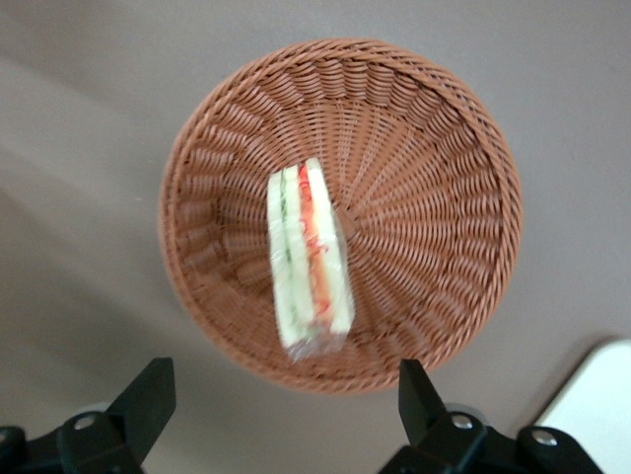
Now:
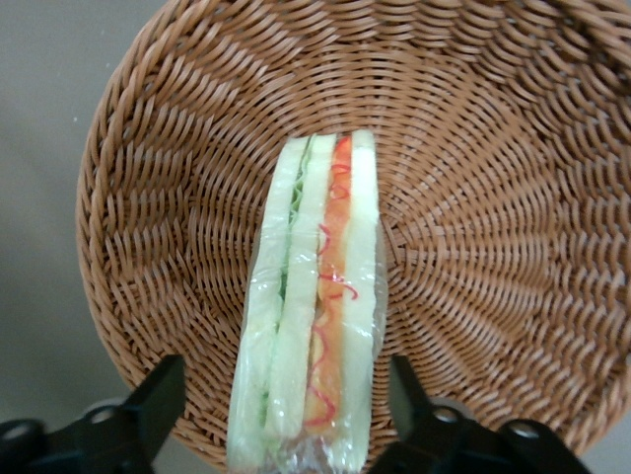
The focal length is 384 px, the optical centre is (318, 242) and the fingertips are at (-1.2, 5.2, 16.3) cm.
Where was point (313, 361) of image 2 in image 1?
[313, 287]
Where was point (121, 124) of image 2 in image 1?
[176, 194]
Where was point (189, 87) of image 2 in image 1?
[206, 162]
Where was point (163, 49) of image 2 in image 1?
[189, 148]
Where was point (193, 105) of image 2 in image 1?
[210, 171]
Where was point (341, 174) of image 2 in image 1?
[305, 187]
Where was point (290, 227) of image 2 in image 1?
[284, 225]
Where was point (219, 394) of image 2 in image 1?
[271, 343]
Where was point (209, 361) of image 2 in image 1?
[259, 326]
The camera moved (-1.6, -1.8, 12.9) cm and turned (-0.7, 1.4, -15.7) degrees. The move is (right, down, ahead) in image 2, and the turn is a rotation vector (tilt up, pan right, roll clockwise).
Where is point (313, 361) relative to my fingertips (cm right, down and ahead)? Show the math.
Match in image 1: (313, 287)
Lens distortion: small
Corrected for the turn = (313, 287) rotated by (0.7, -1.4, 15.7) degrees = (292, 278)
Shift in y = 278 − 361 = -83 px
Pixels from centre = 278 − 242 = 36 px
Depth = (focal length × move down − pixels from centre × move ahead) ÷ shift = (384 × (-1.8) − 36 × 12.9) ÷ (-83) = (-691.2 − 464.4) ÷ (-83) = -1155.6 ÷ (-83) = 13.9 cm
Right of the camera = (x − centre x) × depth ÷ focal length = (313 − 318) × 13.9 ÷ 384 = -0.2 cm
Down from the camera = (y − centre y) × depth ÷ focal length = (361 − 242) × 13.9 ÷ 384 = 4.3 cm
Offset = (right, down, depth) − fingertips = (-0.2, 4.3, 13.9) − (-1.2, 5.2, 16.3) = (1.0, -0.9, -2.4) cm
Between the fingers? maybe
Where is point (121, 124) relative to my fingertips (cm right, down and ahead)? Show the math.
Match in image 1: (176, 194)
Lens distortion: small
Corrected for the turn = (176, 194) rotated by (0.7, -1.4, 15.7) degrees = (184, 150)
Shift in x = 184 − 121 = 63 px
Pixels from centre = 184 − 318 = -134 px
Depth = (focal length × move right − pixels from centre × move ahead) ÷ shift = (384 × (-1.6) − (-134) × 12.9) ÷ 63 = (-614.4 − (-1728.6)) ÷ 63 = 1114.2 ÷ 63 = 17.7 cm
Right of the camera = (x − centre x) × depth ÷ focal length = (121 − 318) × 17.7 ÷ 384 = -9.1 cm
Down from the camera = (y − centre y) × depth ÷ focal length = (124 − 242) × 17.7 ÷ 384 = -5.4 cm
Offset = (right, down, depth) − fingertips = (-9.1, -5.4, 17.7) − (-1.2, 5.2, 16.3) = (-7.9, -10.6, 1.4) cm
Between the fingers? no
